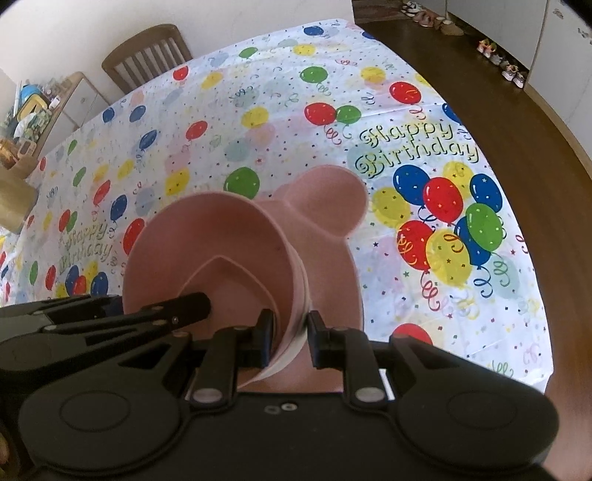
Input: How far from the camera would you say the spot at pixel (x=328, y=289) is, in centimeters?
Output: 17.5 cm
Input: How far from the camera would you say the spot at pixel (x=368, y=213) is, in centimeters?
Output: 26.6 cm
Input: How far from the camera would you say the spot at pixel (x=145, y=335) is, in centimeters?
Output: 9.9 cm
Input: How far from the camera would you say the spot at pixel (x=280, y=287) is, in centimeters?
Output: 15.2 cm
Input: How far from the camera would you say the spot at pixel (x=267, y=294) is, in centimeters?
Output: 15.5 cm
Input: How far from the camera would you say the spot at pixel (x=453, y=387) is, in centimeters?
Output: 5.4 cm
